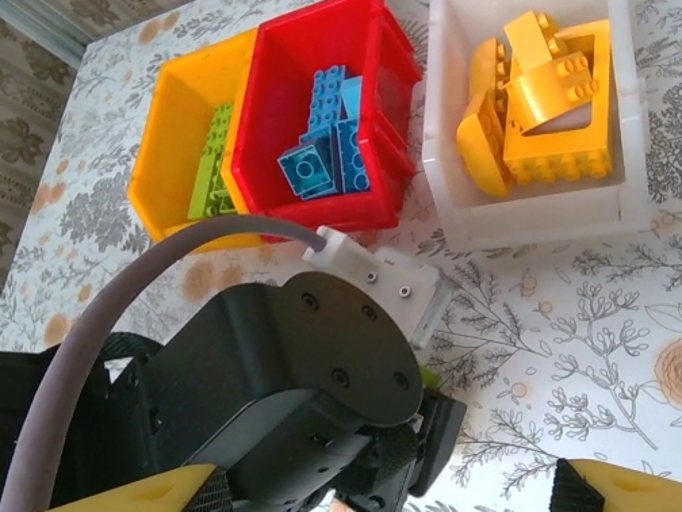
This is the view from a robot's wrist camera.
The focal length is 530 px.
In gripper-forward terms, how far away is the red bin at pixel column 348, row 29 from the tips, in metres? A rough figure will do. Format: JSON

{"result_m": 0.40}

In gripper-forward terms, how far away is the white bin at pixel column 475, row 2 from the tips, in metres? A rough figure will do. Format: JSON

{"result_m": 0.34}

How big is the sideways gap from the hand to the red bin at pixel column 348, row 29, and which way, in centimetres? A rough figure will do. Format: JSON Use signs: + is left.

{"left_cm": 3}

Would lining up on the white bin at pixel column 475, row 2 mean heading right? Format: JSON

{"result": true}

